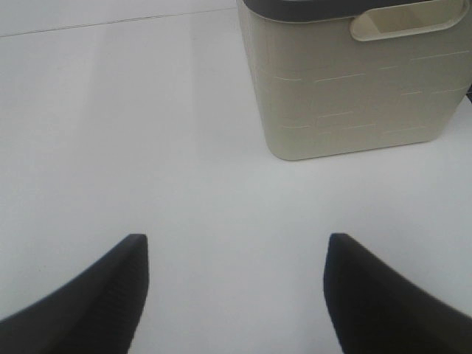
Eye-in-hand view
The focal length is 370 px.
* **the beige bin seen at (346, 82) in-plane gripper correction (centimetres; use signs: + is left and up):** [-10.6, +2.1]
* **forward gap from the gripper tips along the gripper's axis to the beige bin seen at (346, 82) (centimetres):** 24.0
